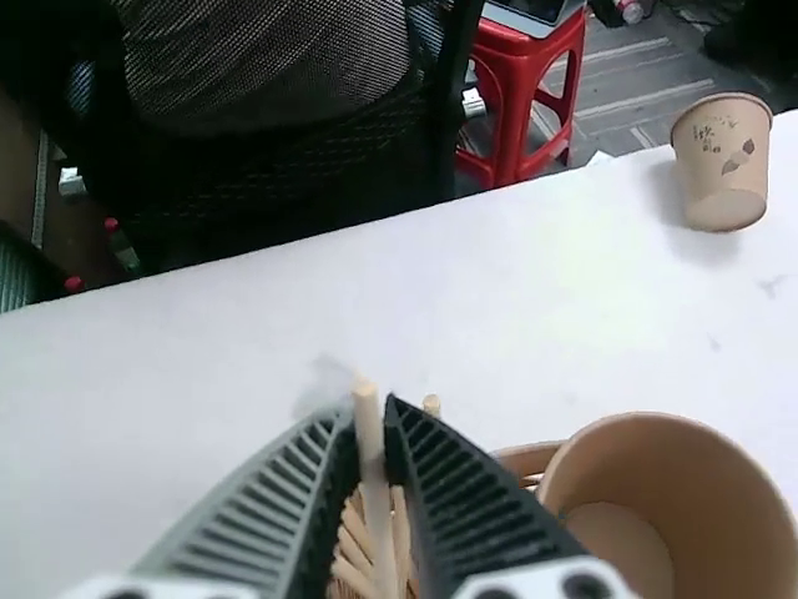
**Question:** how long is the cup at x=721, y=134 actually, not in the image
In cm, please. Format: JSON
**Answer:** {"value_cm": 10.1}

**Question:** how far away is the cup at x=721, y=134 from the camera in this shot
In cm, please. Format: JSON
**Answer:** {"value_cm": 40.8}

